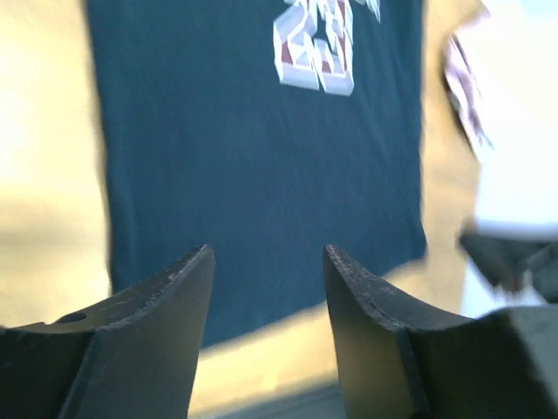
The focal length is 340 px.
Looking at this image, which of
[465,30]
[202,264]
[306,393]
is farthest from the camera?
[465,30]

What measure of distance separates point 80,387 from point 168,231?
0.25 meters

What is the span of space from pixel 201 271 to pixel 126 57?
213 millimetres

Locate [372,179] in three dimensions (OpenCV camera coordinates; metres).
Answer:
(0.126, -0.048, 0.470)

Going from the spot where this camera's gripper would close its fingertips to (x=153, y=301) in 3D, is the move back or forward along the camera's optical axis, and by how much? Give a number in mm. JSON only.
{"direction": "back", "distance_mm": 64}

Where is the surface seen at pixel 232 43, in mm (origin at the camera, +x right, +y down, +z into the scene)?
(-46, -159, 316)

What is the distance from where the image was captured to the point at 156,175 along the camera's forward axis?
0.28 metres

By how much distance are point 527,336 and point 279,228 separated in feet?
1.13

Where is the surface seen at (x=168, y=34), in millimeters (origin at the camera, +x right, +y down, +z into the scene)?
(-93, -148, 278)

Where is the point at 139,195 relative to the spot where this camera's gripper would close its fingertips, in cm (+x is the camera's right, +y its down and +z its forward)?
(-11.1, -3.2, 12.9)

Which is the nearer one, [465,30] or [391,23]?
[391,23]

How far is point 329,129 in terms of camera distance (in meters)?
0.41

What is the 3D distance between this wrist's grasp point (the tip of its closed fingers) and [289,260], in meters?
0.25

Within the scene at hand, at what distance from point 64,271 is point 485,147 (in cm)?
73.8

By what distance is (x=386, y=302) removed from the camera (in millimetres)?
83

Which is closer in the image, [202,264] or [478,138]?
[202,264]

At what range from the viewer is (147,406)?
80mm

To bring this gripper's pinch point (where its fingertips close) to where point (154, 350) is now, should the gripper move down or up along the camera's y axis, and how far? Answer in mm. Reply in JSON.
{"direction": "down", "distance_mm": 17}

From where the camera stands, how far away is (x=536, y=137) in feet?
2.37

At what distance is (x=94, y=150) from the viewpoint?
255 mm

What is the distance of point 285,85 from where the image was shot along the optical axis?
1.178 ft

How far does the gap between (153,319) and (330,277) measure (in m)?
0.07

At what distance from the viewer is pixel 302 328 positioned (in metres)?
0.42

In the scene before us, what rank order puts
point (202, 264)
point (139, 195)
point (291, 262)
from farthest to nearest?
point (291, 262), point (139, 195), point (202, 264)

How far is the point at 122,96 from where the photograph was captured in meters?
0.26

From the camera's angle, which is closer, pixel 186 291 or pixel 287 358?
pixel 186 291

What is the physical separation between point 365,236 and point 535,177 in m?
0.50
